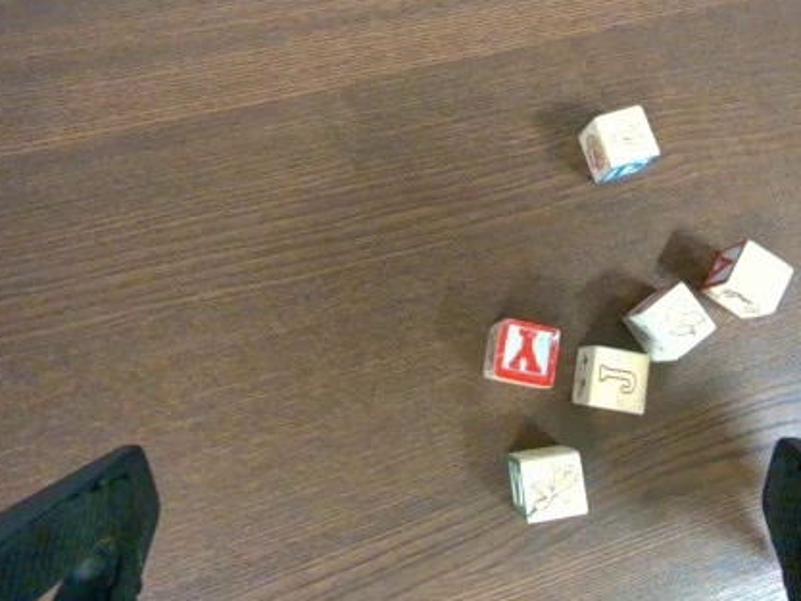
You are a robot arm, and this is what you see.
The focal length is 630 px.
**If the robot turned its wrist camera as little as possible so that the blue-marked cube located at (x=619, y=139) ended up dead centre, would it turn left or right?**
Right.

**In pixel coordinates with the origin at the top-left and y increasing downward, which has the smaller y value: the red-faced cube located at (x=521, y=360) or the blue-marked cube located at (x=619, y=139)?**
The blue-marked cube.

